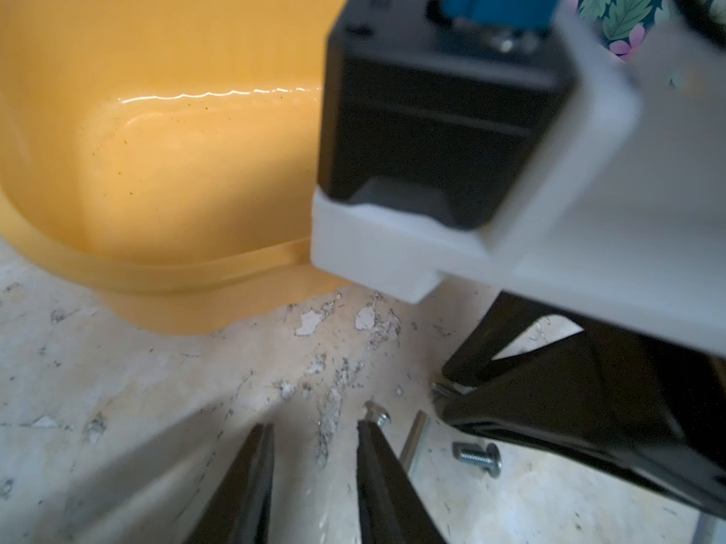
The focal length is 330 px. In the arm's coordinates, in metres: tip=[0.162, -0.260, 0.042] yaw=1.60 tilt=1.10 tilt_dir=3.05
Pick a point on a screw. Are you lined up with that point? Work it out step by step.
Screw: pixel (467, 453)
Where the gripper would land, going straight down: (300, 451)
Offset right in the image: about 0.070 m
Offset up in the image: about 0.000 m
Image right, in the arm's axes = (cos(yaw), sin(yaw)) = (cos(1.60), sin(1.60)) = (-0.029, 1.000)
Image up, in the arm's axes = (-sin(yaw), cos(yaw)) = (-1.000, -0.029)
Move = offset right * image right + offset up * image up = 0.070 * (-0.029, 1.000) + 0.000 * (-1.000, -0.029) = (-0.002, 0.070) m
New position = tip + move = (0.162, -0.260) + (-0.002, 0.070) = (0.160, -0.190) m
Distance to move = sqrt((-0.002)^2 + 0.070^2) = 0.070 m
Lined up (within 0.02 m)? 0.070 >= 0.02, so no
